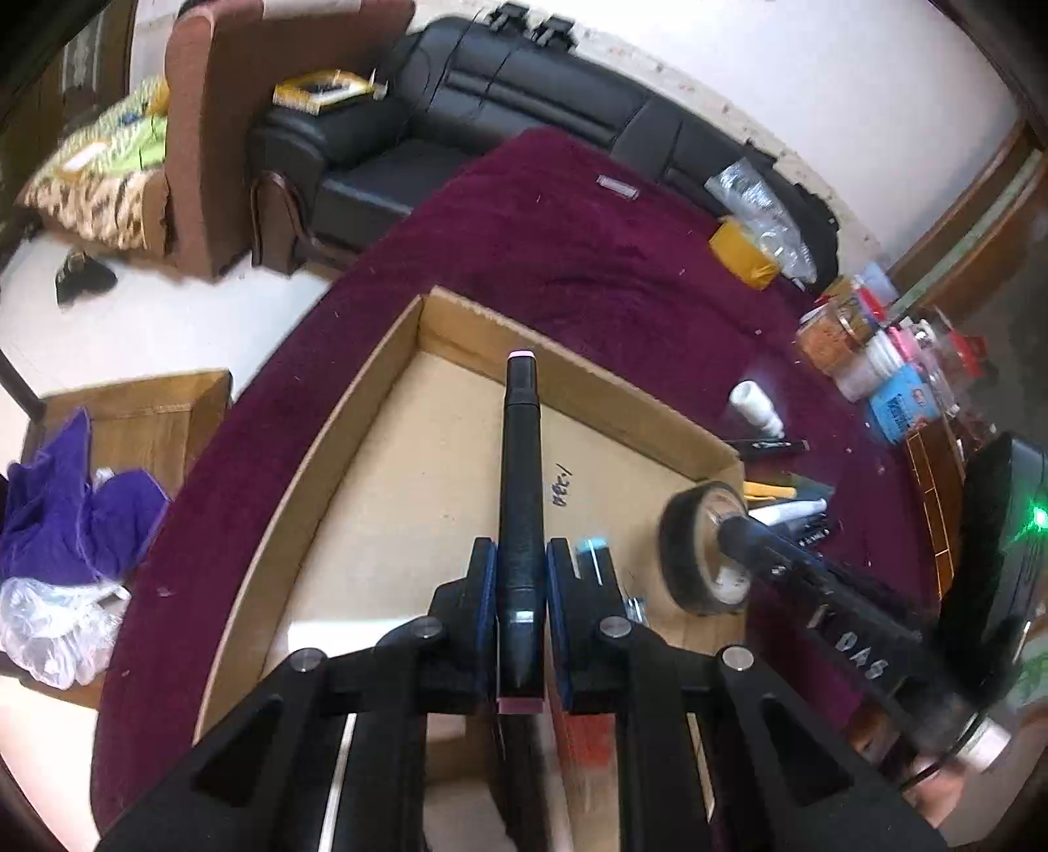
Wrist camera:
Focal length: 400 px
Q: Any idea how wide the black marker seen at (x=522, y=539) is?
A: 1.4 centimetres
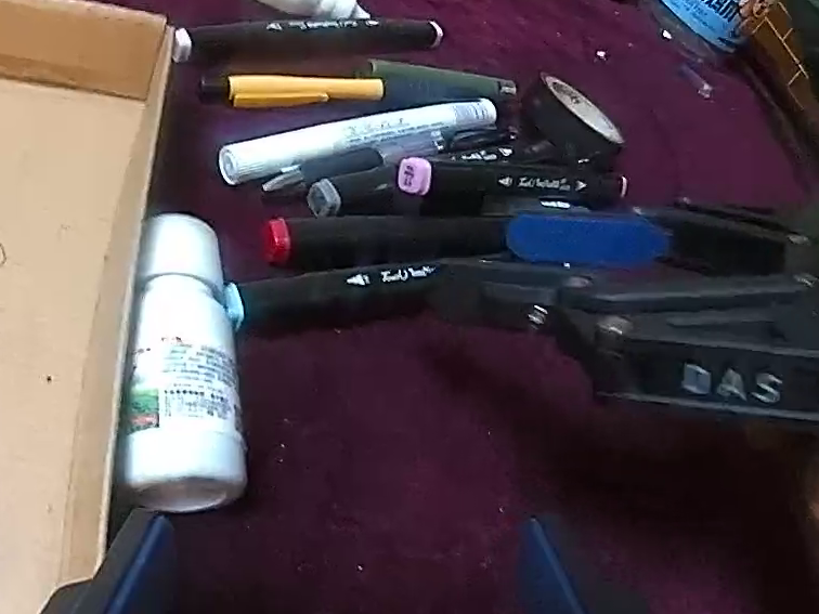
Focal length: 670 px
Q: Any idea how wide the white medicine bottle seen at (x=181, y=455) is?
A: 2.7 centimetres
